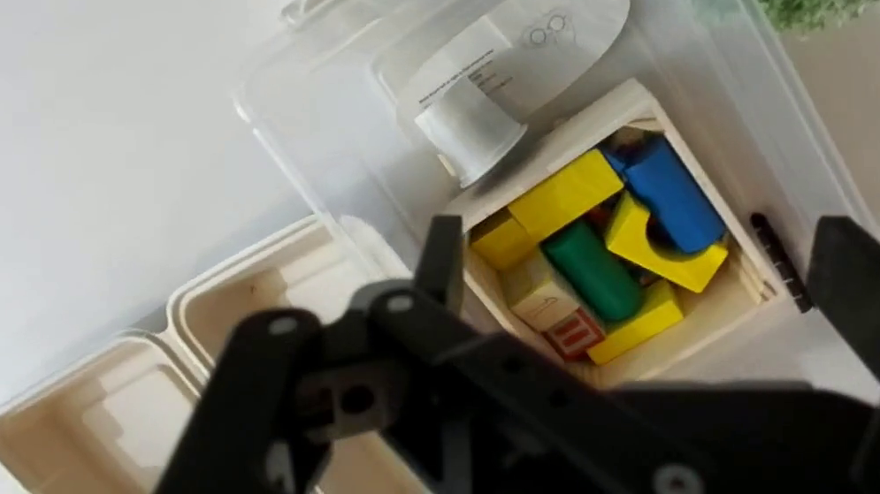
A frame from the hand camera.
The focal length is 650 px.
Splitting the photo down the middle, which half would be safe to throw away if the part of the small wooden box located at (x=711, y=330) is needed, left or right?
left
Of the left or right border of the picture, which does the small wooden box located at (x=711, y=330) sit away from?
left
